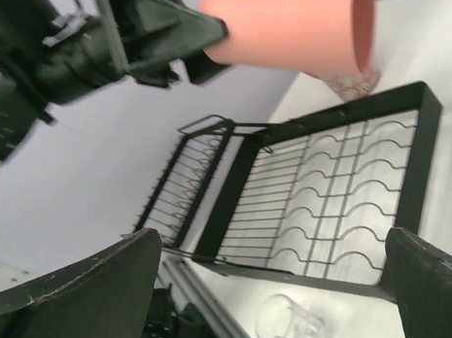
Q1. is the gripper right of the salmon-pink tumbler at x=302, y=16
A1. No

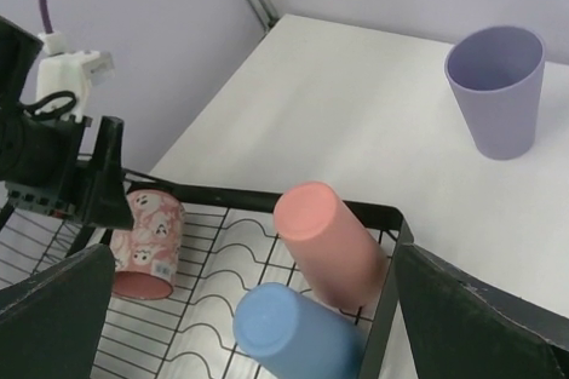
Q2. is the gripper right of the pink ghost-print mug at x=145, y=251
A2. Yes

